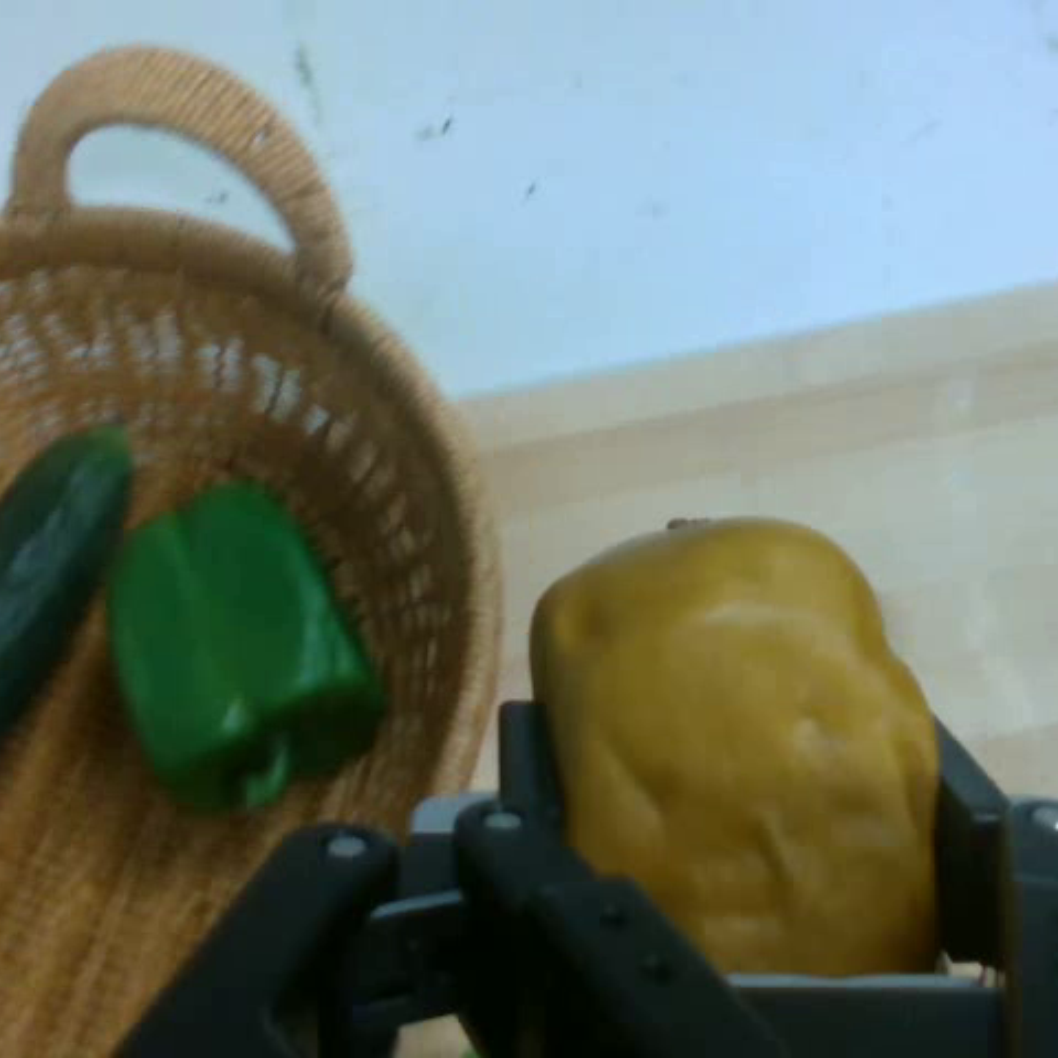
Operator: If a caption for this image read 'the green bell pepper seen at [234, 644] is on the right, the yellow pepper seen at [741, 739] is on the left', would the caption contain an error?
Robot: yes
Operator: If the wrist rolled 180 degrees so the camera is upside down, would the yellow pepper seen at [741, 739] show up to the left or right of the green bell pepper seen at [234, 644]?
Robot: left
Operator: From the viewpoint of someone looking back toward the camera, is the cutting board seen at [1023, 508] on their right or left?
Robot: left
